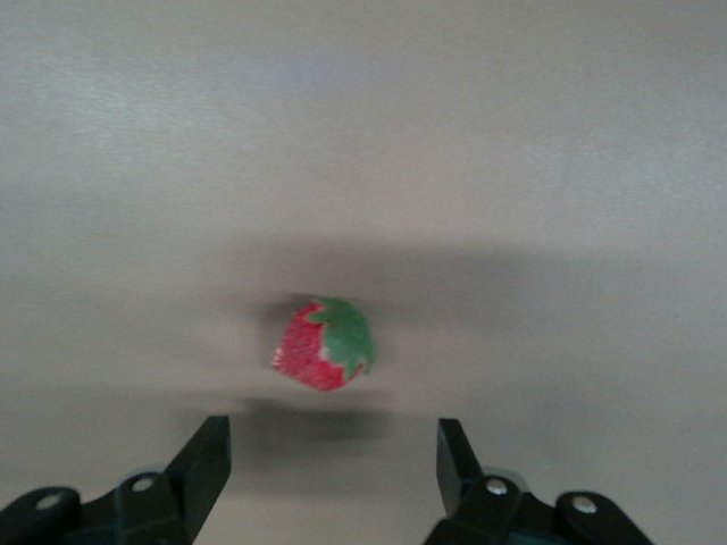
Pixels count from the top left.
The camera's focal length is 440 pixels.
[INFO] the surface at <429, 192> depth estimate: 16 cm.
[INFO] dist the surface at <429, 192> to the surface at <615, 432>: 13 cm.
[INFO] shallower of the surface at <197, 288> and the surface at <615, 432>: The surface at <197, 288>.
[INFO] straight-line distance the surface at <331, 417> to the surface at <197, 288>: 7 cm.
[INFO] dist the surface at <32, 130> to the surface at <359, 75>: 11 cm.
[INFO] the surface at <331, 417> depth from viewpoint: 17 cm.
[INFO] camera depth of the surface at <32, 130>: 14 cm.
